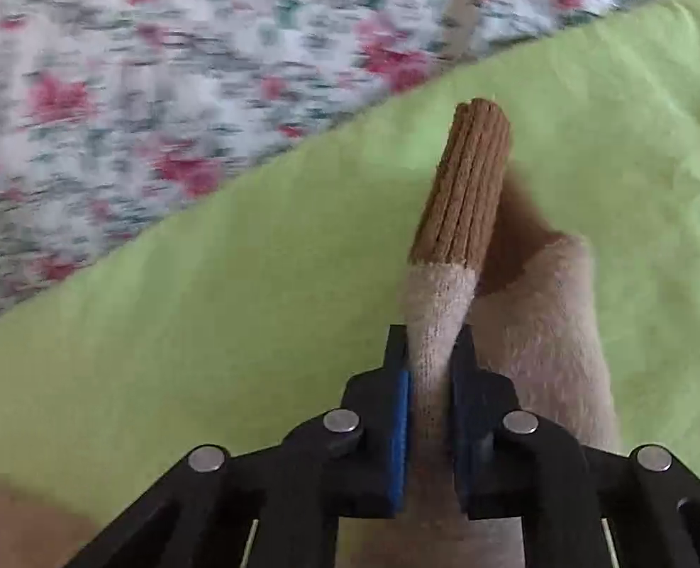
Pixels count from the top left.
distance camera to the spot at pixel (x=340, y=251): 198 mm
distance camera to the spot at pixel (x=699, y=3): 176 mm
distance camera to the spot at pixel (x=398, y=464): 75 mm
